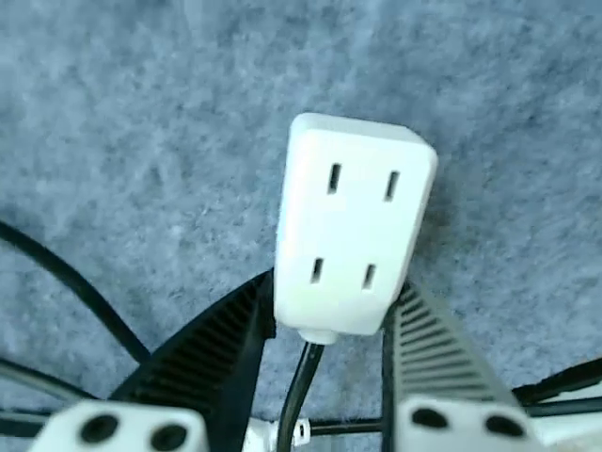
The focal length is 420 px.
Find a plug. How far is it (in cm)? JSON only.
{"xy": [358, 176], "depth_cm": 9.2}
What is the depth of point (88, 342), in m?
0.14
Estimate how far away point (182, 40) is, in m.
0.10
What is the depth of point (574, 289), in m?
0.14
